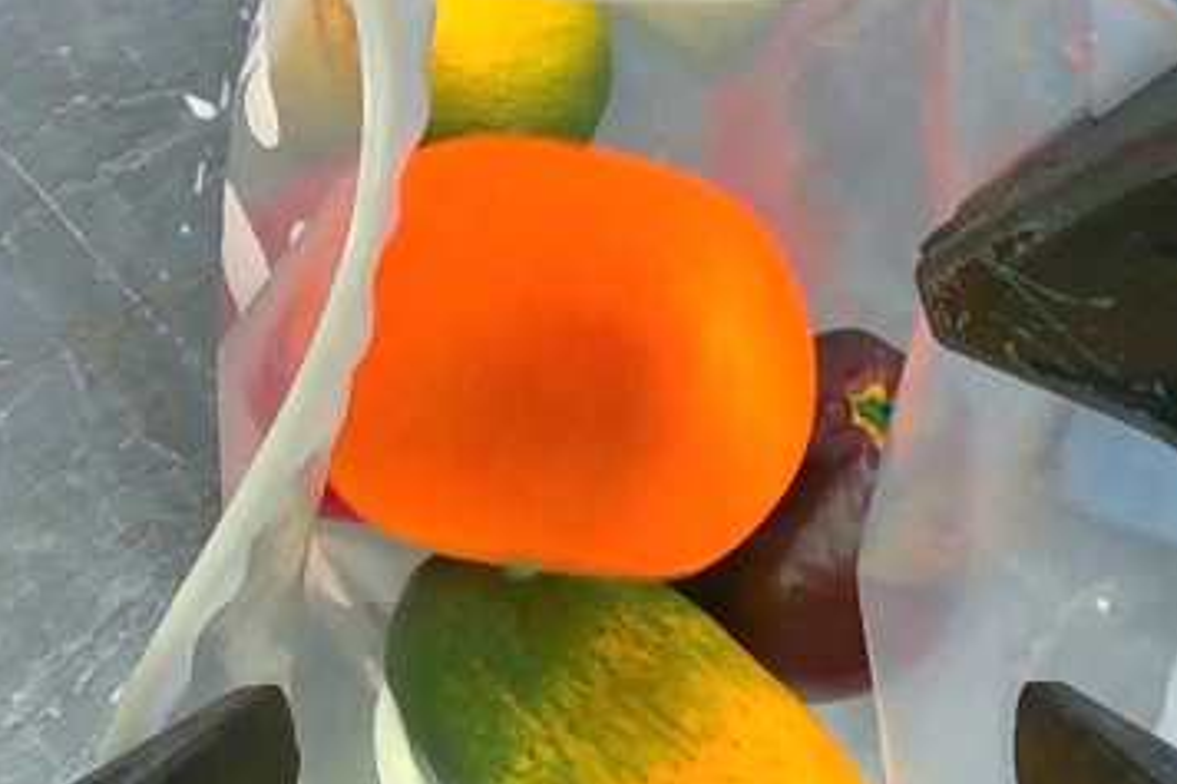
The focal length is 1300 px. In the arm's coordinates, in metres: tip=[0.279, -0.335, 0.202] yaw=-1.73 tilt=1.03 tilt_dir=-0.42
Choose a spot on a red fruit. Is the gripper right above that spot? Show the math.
Red fruit: pixel (785, 590)
Where the gripper would land: (470, 700)
Offset right in the image: about 0.053 m
Offset up in the image: about 0.020 m
Image right, in the arm's axes = (cos(yaw), sin(yaw)) = (cos(-1.73), sin(-1.73)) = (-0.159, -0.987)
Image up, in the arm's axes = (-sin(yaw), cos(yaw)) = (0.987, -0.159)
Move = offset right * image right + offset up * image up = 0.053 * (-0.159, -0.987) + 0.020 * (0.987, -0.159) = (0.011, -0.055) m
Goal = tip + move = (0.279, -0.335) + (0.011, -0.055) = (0.290, -0.390) m
Distance to move = sqrt(0.011^2 + (-0.055)^2) = 0.056 m
Lined up (within 0.02 m)? 0.056 >= 0.02, so no
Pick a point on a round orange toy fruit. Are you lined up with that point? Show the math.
Round orange toy fruit: pixel (586, 385)
Where the gripper would land: (470, 700)
Offset right in the image: about 0.003 m
Offset up in the image: about 0.045 m
Image right, in the arm's axes = (cos(yaw), sin(yaw)) = (cos(-1.73), sin(-1.73)) = (-0.159, -0.987)
Image up, in the arm's axes = (-sin(yaw), cos(yaw)) = (0.987, -0.159)
Move = offset right * image right + offset up * image up = 0.003 * (-0.159, -0.987) + 0.045 * (0.987, -0.159) = (0.044, -0.010) m
Goal = tip + move = (0.279, -0.335) + (0.044, -0.010) = (0.323, -0.345) m
Distance to move = sqrt(0.044^2 + (-0.010)^2) = 0.045 m
Lined up (within 0.02 m)? 0.045 >= 0.02, so no
